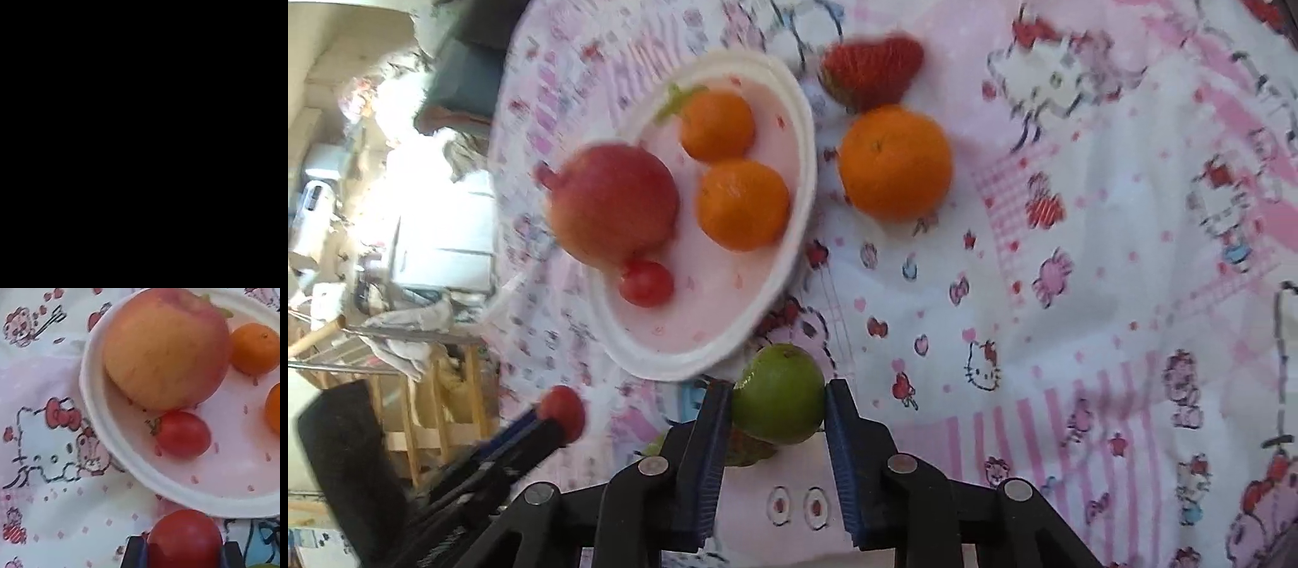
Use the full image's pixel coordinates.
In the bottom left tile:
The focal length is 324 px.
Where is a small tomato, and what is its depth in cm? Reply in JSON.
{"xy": [184, 434], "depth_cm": 19.8}
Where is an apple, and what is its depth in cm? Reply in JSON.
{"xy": [165, 347], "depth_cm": 16.2}
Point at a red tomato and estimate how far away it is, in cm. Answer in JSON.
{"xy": [184, 548], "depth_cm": 12.0}
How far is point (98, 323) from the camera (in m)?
0.20
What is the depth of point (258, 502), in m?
0.20
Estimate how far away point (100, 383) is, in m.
0.19
